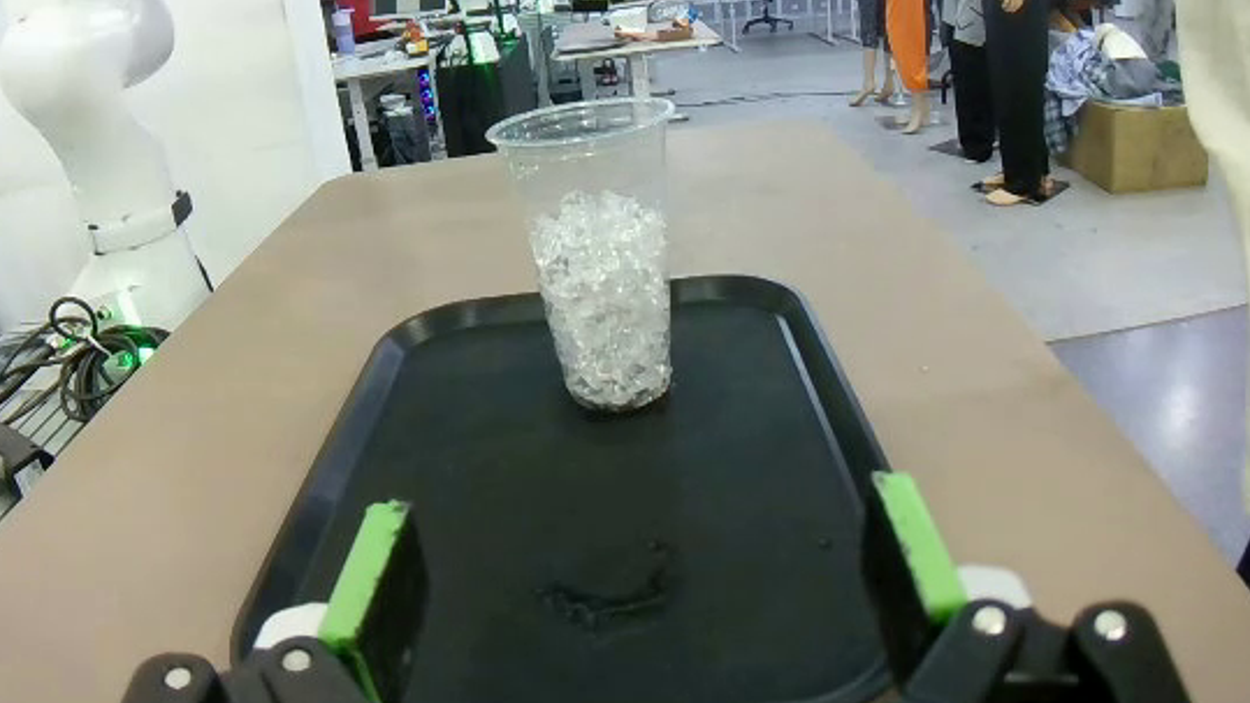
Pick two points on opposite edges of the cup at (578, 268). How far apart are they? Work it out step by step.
Actual size ~ 14.5 cm
Edge pixels: (576, 399), (581, 102)
Apparent size = sqrt((581 - 576)**2 + (399 - 102)**2) = 297 px
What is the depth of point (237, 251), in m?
2.00
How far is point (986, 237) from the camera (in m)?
2.68
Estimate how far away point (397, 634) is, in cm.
11.5
